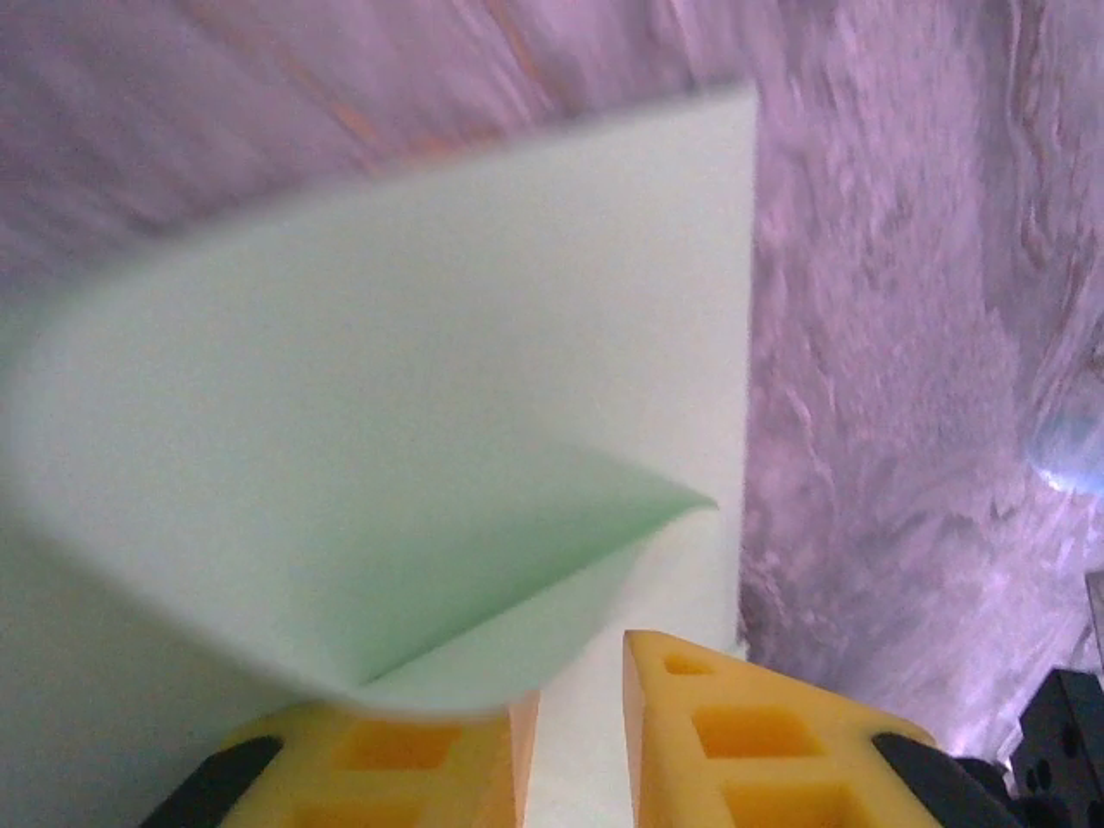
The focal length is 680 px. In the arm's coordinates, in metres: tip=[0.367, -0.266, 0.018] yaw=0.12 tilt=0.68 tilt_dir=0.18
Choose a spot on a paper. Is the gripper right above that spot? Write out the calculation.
Paper: pixel (373, 435)
Where the gripper would land: (554, 655)
Offset right in the image ~ -0.022 m
Offset up in the image ~ 0.042 m
Image right, in the arm's axes = (cos(yaw), sin(yaw)) = (cos(0.12), sin(0.12)) = (0.993, 0.120)
Image up, in the arm's axes = (-sin(yaw), cos(yaw)) = (-0.120, 0.993)
Move = offset right * image right + offset up * image up = -0.022 * (0.993, 0.120) + 0.042 * (-0.120, 0.993) = (-0.027, 0.039) m
Target = tip + move = (0.367, -0.266) + (-0.027, 0.039) = (0.340, -0.227) m
Distance to move = sqrt((-0.027)**2 + 0.039**2) = 0.047 m
Lined up (within 0.02 m)? 0.047 >= 0.02, so no
